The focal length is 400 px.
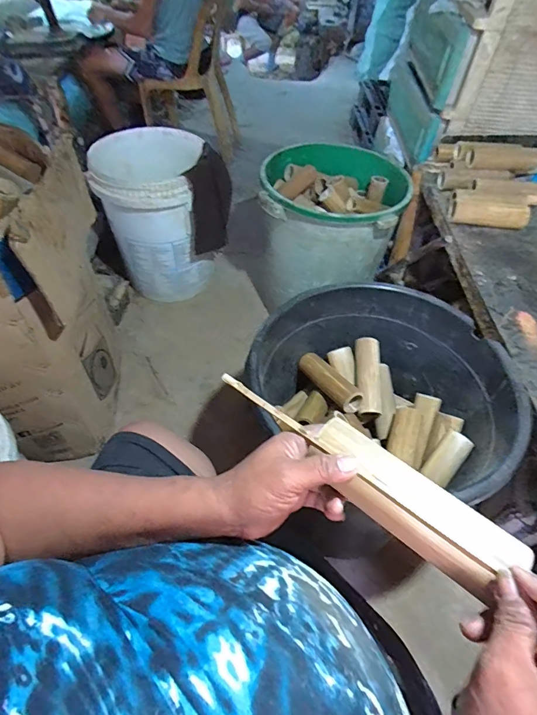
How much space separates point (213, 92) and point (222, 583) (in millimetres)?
2520

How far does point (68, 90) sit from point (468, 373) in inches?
81.20

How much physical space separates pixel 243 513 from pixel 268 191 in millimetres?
1045

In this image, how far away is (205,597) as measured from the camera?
0.948ft

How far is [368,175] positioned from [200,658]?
4.705 feet

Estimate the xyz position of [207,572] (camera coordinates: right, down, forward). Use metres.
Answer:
(-0.048, 0.169, 0.312)

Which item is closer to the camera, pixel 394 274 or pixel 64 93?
pixel 394 274

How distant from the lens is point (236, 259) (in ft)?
5.807

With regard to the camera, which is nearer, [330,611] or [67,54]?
[330,611]

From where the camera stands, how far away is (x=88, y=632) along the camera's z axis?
9.12 inches

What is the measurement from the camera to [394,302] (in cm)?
87.7

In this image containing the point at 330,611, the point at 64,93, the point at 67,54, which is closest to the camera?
the point at 330,611

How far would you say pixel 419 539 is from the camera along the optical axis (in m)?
0.311

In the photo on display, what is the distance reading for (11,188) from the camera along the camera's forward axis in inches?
28.16

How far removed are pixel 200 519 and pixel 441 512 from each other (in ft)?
0.641

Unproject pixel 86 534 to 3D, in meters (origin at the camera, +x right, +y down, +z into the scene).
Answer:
(-0.153, 0.150, 0.335)

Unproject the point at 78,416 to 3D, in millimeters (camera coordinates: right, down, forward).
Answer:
(-491, 154, 1027)

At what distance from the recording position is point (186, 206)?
1.282m

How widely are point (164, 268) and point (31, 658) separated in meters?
1.389

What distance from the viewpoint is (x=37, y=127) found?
189.2 centimetres

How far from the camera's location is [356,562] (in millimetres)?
1029

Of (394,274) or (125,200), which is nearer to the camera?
(125,200)

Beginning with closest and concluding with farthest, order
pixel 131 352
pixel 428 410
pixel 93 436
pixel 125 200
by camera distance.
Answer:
pixel 428 410 < pixel 93 436 < pixel 125 200 < pixel 131 352
